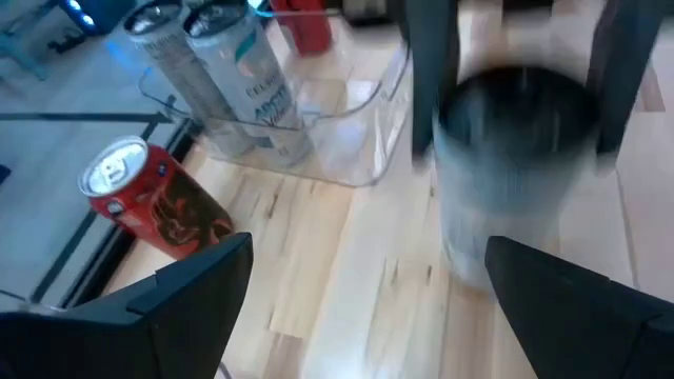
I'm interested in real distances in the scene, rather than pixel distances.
Prompt: Find the distance between the spot at pixel (203, 307) and the spot at pixel (256, 295).
Response: approx. 23.6cm

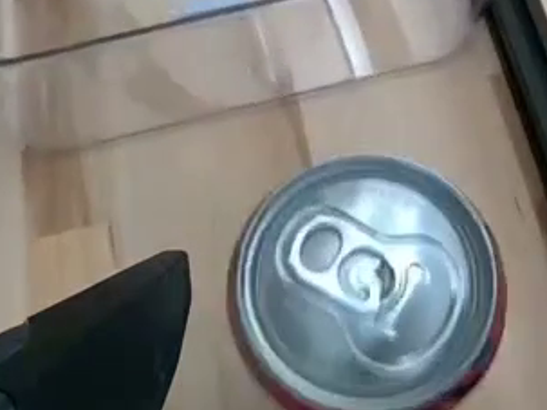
Prompt: Find the distance between the spot at pixel (78, 286) and the spot at pixel (515, 100).
Response: approx. 20.7cm

